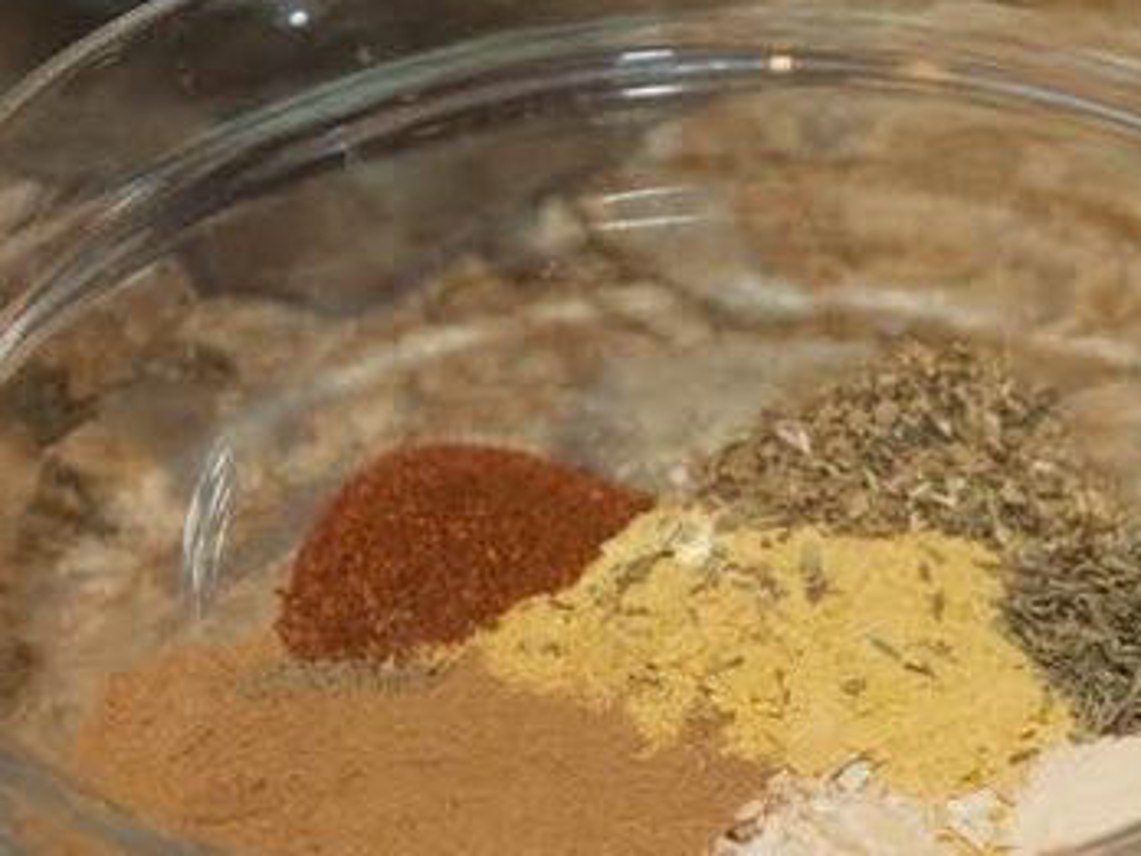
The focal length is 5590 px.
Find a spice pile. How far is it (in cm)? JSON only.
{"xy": [713, 670], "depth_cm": 53.5}
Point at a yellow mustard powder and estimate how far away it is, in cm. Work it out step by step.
Location: (791, 647)
Edge pixels: (516, 608), (1067, 706)
Apparent size = √((1067 − 516)² + (706 − 608)²) = 560 px
True size ≈ 5.4 cm
Distance from the camera = focal length × true size ÷ apparent size = 5590 × 5.4 ÷ 560 = 53.9 cm
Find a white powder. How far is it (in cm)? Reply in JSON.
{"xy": [978, 837], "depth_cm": 51.2}
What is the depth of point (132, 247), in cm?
58.4
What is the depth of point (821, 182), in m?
0.604
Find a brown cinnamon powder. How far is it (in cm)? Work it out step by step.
Location: (414, 778)
Edge pixels: (86, 726), (716, 831)
Apparent size = √((716 − 86)² + (831 − 726)²) = 639 px
True size ≈ 6.0 cm
Distance from the camera = focal length × true size ÷ apparent size = 5590 × 6.0 ÷ 639 = 52.5 cm
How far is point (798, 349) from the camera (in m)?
0.598
